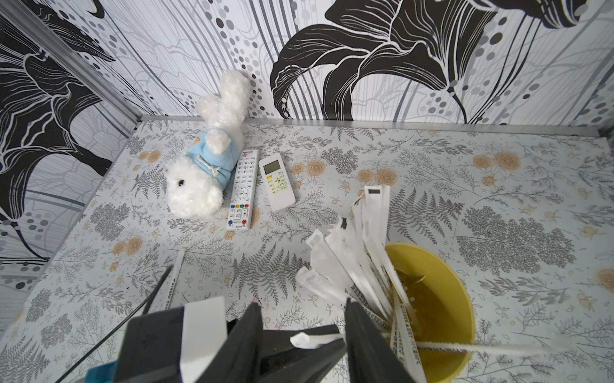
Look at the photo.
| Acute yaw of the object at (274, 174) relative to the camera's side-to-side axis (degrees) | 71 |
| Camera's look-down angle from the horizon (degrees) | 61 |
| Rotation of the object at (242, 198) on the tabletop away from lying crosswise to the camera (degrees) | 88 |
